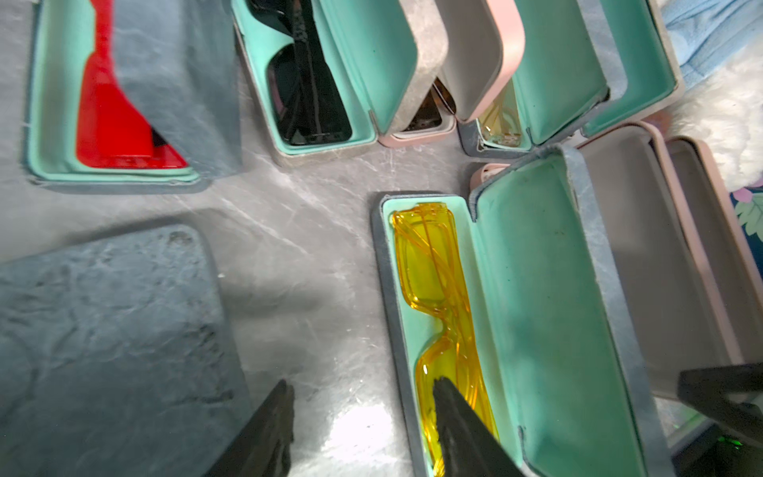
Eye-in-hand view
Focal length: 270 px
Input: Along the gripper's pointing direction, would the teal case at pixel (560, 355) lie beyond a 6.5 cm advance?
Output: no
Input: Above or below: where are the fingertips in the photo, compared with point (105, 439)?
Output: The fingertips appear above point (105, 439) in the photo.
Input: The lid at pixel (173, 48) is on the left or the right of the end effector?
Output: It's left for the lid at pixel (173, 48).
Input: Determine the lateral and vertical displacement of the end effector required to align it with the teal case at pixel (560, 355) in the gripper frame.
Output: In the gripper's own frame, pointing the fingers straight at the teal case at pixel (560, 355) calls for a shift of 10 cm to the right and 3 cm down.
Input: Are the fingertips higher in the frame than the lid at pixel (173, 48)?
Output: No.
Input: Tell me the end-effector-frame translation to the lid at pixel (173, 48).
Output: The TCP reaches the lid at pixel (173, 48) after a tool-frame translation of 6 cm to the left, 10 cm up and 3 cm forward.
